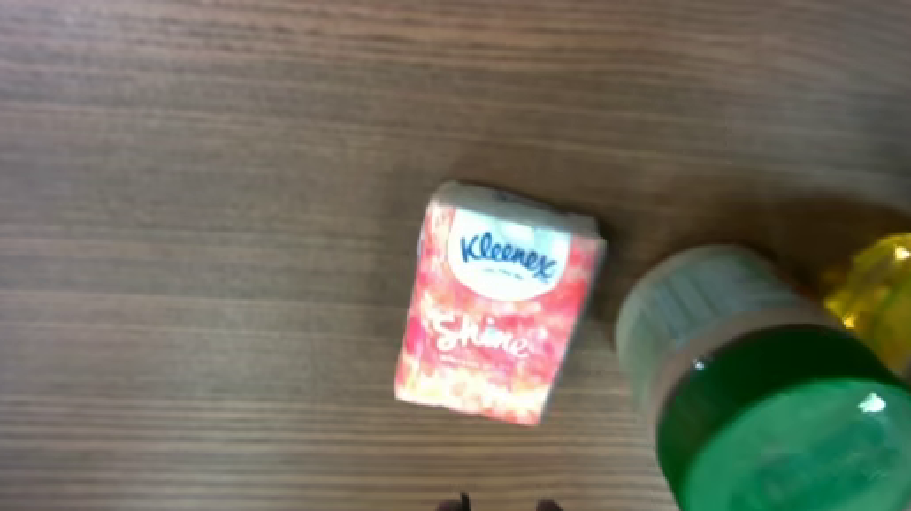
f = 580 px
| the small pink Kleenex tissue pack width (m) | 0.054 |
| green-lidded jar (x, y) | (789, 439) |
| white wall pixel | Not visible |
